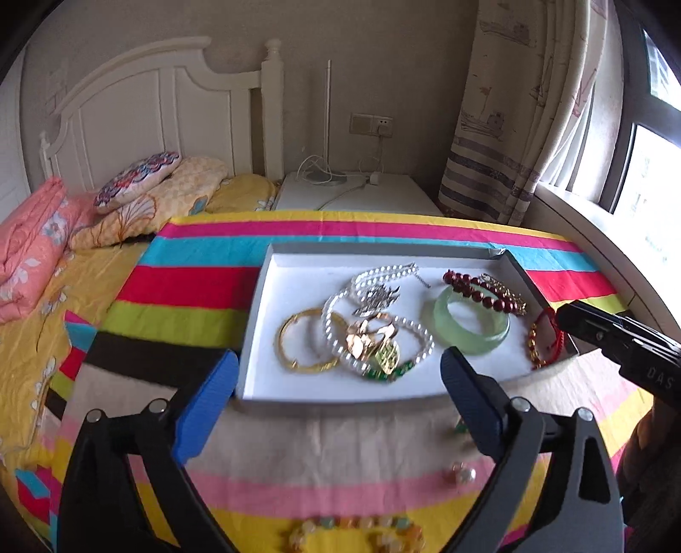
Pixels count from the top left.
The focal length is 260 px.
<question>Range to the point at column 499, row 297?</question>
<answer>23.6cm</answer>
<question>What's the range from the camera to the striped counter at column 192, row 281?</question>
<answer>26.3cm</answer>
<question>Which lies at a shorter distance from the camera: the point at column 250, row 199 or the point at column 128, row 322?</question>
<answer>The point at column 128, row 322</answer>
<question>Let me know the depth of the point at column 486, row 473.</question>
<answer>12.6cm</answer>
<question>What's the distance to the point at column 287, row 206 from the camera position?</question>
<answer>73.7cm</answer>
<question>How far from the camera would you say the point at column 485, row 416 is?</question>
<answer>6.8cm</answer>
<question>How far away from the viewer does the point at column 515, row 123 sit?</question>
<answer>56.4cm</answer>
